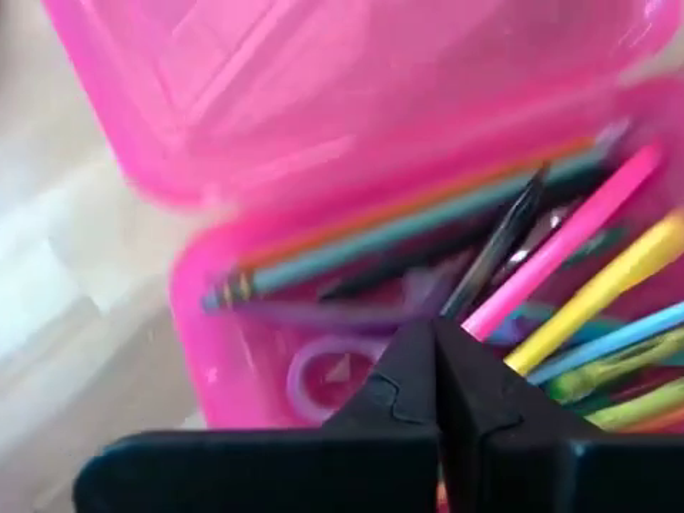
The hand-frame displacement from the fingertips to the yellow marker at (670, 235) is 10.0 cm to the right, 0.2 cm up and 7.9 cm forward.
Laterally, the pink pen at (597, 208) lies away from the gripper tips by 6.9 cm to the right.
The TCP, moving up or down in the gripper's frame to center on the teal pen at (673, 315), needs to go 2.7 cm down.
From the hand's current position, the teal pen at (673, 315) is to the right.
